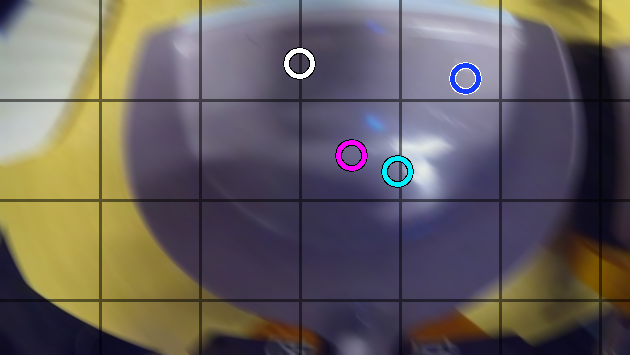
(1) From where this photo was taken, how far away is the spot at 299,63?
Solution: about 0.158 m
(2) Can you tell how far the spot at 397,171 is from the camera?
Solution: about 0.155 m
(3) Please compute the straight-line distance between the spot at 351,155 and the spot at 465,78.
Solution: about 0.094 m
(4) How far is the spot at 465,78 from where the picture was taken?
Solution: about 0.142 m
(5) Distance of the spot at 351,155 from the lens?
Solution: about 0.159 m
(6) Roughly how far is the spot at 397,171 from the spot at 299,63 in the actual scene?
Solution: about 0.099 m
